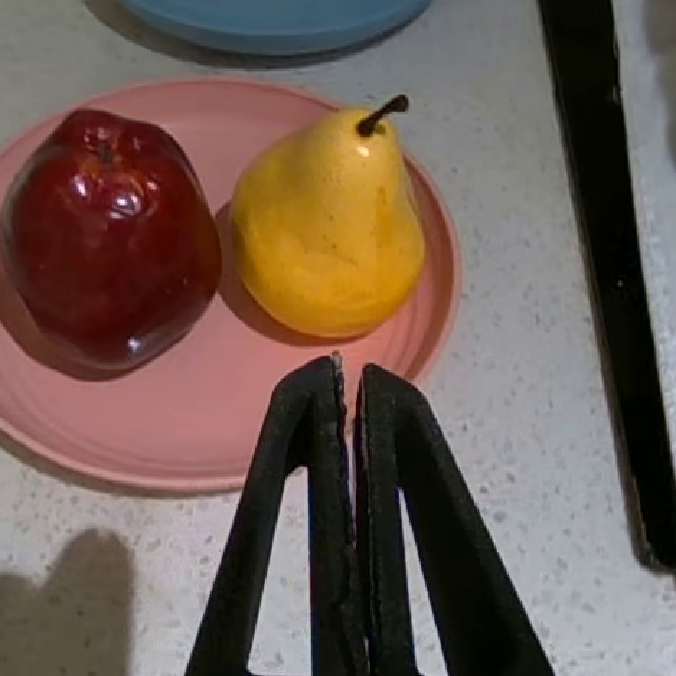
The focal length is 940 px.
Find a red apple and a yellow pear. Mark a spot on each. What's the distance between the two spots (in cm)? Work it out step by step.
Red apple: at (108, 238), depth ≈ 29.3 cm
Yellow pear: at (329, 222), depth ≈ 30.6 cm
Gap in the image plane ≈ 7.0 cm
Depth gap = 30.6 - 29.3 = 1.3 cm
Straight-line distance = √(gap in the image plane² + depth gap²) = √(7.0² + 1.3²) = 7.1 cm
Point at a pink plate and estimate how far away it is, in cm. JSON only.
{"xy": [172, 418], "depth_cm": 34.6}
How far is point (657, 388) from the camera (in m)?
0.35
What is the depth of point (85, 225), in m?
0.29
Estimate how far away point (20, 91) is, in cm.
44.1
